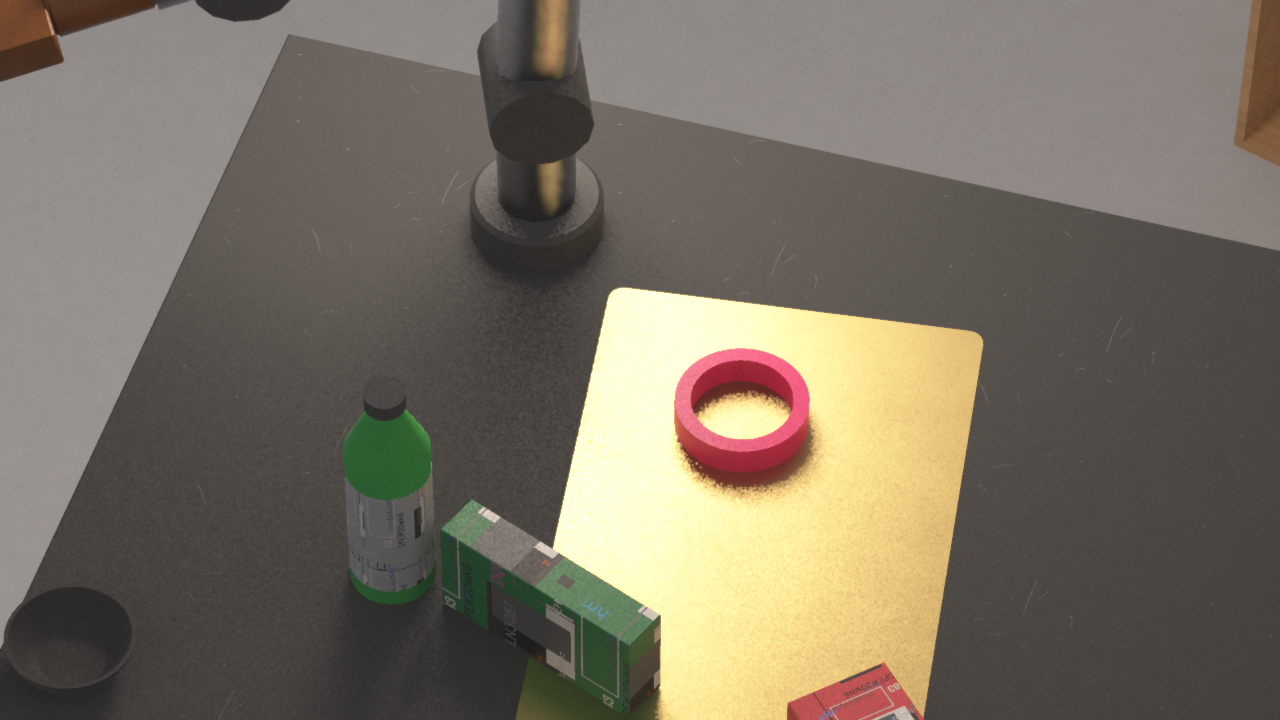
Query: The box at (551,608) — depth? I need it in meters. A rough figure will do.
Result: Estimated at 3.8 metres.
Query: Pixel (46,517) and the bottle at (389,498): which one is nearer to the camera?
Result: Closer: the bottle at (389,498)
Query: Can you tell how far pixel (616,702) is from the camera? I need it in meters. A rough figure will do.
Result: 3.9 metres.
